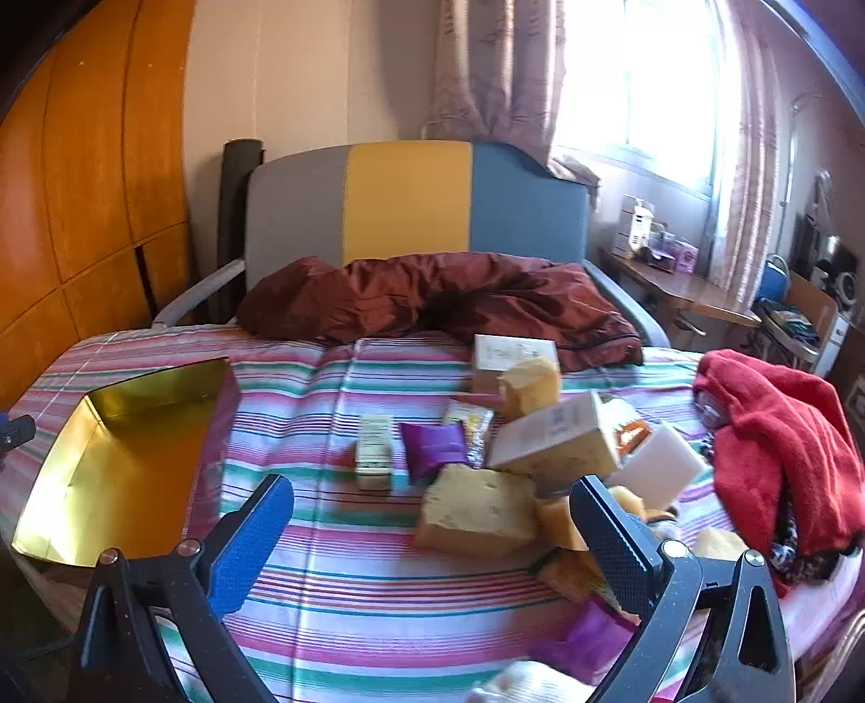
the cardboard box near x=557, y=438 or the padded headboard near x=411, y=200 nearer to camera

The cardboard box.

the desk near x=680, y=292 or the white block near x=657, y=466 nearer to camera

The white block.

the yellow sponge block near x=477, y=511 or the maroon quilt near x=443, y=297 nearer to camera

The yellow sponge block.

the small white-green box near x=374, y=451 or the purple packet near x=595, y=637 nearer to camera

The purple packet.

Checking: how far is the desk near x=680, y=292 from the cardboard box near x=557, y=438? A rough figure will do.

91 centimeters.

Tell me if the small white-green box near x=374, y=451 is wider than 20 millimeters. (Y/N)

Y.

